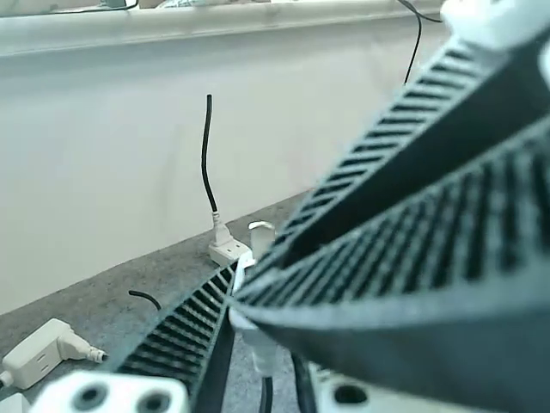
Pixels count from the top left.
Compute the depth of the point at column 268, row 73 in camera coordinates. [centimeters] 54.6 centimeters
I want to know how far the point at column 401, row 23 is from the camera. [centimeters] 68.8 centimeters
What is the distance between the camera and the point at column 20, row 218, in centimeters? 40.5 centimeters
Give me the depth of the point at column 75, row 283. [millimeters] 456 millimeters
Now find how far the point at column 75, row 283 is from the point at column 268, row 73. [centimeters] 36.8 centimeters
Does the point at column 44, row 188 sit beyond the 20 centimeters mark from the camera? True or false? True
